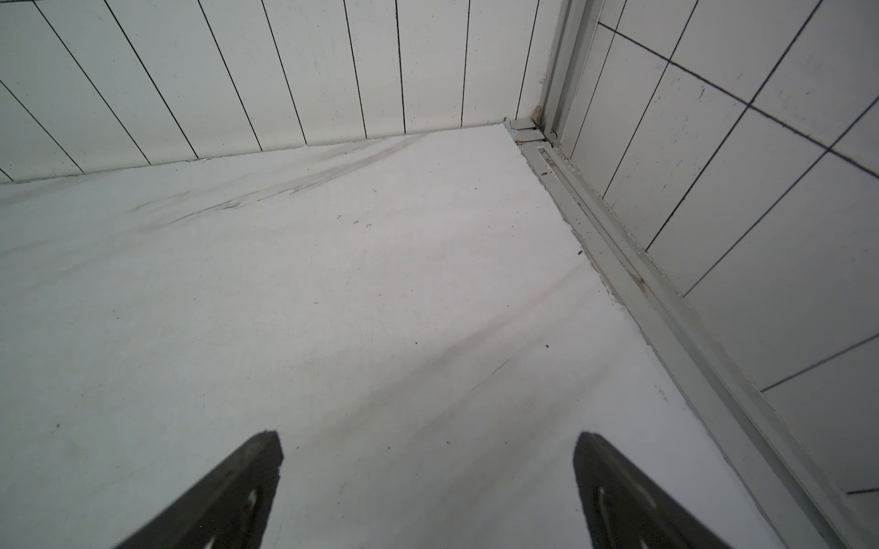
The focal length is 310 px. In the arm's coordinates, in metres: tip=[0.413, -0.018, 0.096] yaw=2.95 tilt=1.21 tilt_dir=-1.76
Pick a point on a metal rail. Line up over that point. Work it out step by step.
Metal rail: at (632, 280)
Spot straight below the gripper: (429, 500)
Offset right in the image ≈ 0.160 m
Offset up in the image ≈ 0.135 m
Image right, in the arm's axes = (cos(yaw), sin(yaw)) = (cos(2.95), sin(2.95)) = (-0.982, 0.190)
Image up, in the arm's axes = (-sin(yaw), cos(yaw)) = (-0.190, -0.982)
Move = offset right * image right + offset up * image up = 0.160 * (-0.982, 0.190) + 0.135 * (-0.190, -0.982) = (-0.183, -0.102) m
Target = tip + move = (0.413, -0.018) + (-0.183, -0.102) = (0.230, -0.120) m
Distance to move = sqrt((-0.183)^2 + (-0.102)^2) = 0.210 m
Lined up to begin with (within 0.02 m)? 0.210 >= 0.02, so no
